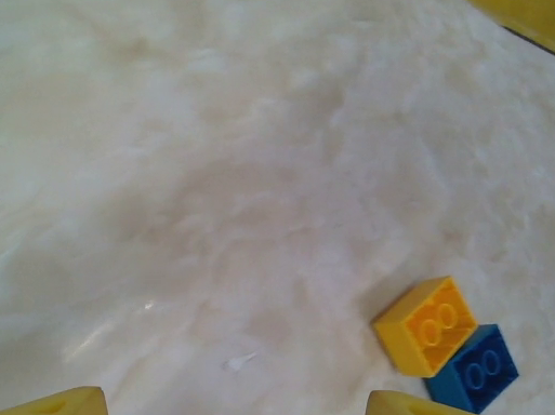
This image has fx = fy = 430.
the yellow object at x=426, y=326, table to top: 0.9 inches
